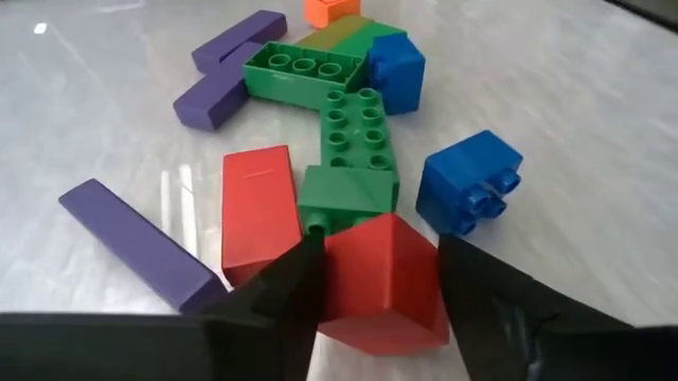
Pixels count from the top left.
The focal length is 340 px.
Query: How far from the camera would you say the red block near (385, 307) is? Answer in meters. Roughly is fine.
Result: approximately 0.08 m
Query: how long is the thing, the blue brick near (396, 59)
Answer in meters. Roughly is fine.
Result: approximately 0.05 m
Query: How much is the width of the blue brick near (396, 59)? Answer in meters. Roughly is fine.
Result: approximately 0.03 m
